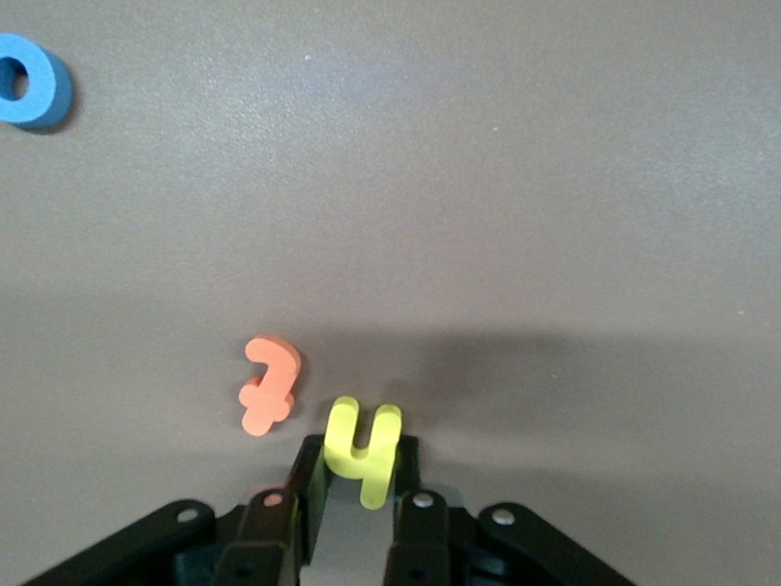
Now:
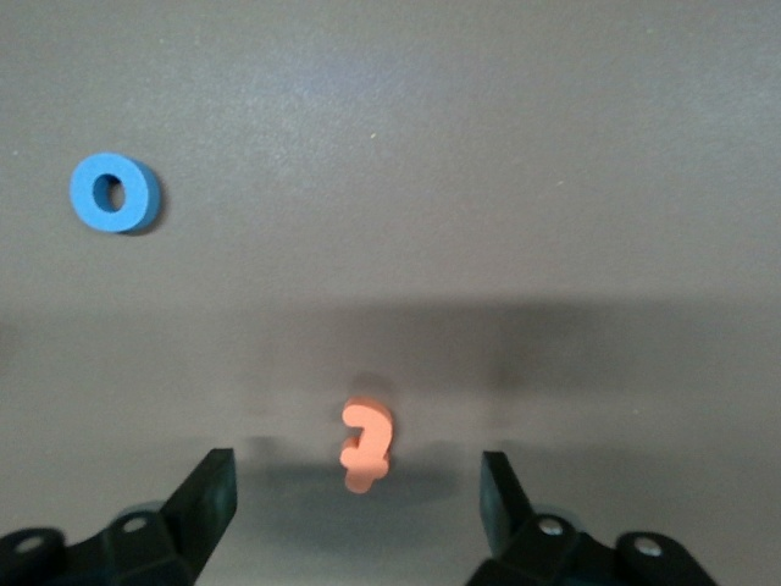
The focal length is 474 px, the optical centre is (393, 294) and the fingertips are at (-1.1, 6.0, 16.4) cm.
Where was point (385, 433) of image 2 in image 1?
[289, 372]
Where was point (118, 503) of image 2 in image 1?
out of view
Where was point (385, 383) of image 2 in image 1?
[302, 327]
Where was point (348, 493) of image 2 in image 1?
[243, 434]
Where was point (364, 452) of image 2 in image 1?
[265, 391]
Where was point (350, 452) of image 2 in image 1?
[250, 389]
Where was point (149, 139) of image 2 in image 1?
[65, 32]
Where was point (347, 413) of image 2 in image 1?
[250, 346]
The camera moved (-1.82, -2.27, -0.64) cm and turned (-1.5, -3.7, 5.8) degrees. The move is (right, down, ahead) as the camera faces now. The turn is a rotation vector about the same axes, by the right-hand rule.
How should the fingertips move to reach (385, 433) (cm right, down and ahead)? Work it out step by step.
In image 1: (289, 372)
Lens distortion: small
With the camera's turn undone = (289, 372) rotated by (1.5, 3.7, -5.8) degrees = (329, 367)
Shift in y = 367 - 433 = -66 px
Pixels from centre = 367 - 294 = 73 px
Depth = (focal length × move down - pixels from centre × move ahead) / shift = (474 × (-2.27) - 73 × (-0.64)) / (-66) = (-1075.98 - (-46.72)) / (-66) = -1029.26 / (-66) = 15.6 cm
Right of the camera = (x - centre x) × depth / focal length = (385 - 393) × 15.6 / 474 = -0.3 cm
Down from the camera = (y - centre y) × depth / focal length = (433 - 294) × 15.6 / 474 = 4.6 cm
From the fingertips = (right, down, depth) - fingertips = (-0.3, 4.6, 15.6) - (-1.1, 6.0, 16.4) = (0.8, -1.4, -0.8) cm
Between the fingers? maybe
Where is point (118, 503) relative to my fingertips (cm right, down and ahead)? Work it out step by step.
In image 1: out of view, so can't triangulate
Depth by eye ≈ 17.1 cm
Right of the camera = (x - centre x) × depth / focal length = (118 - 393) × 17.1 / 474 = -9.9 cm
Down from the camera = (y - centre y) × depth / focal length = (503 - 294) × 17.1 / 474 = 7.5 cm
From the fingertips = (right, down, depth) - fingertips = (-9.9, 7.5, 17.1) - (-1.1, 6.0, 16.4) = (-8.8, 1.5, 0.7) cm
Between the fingers? no
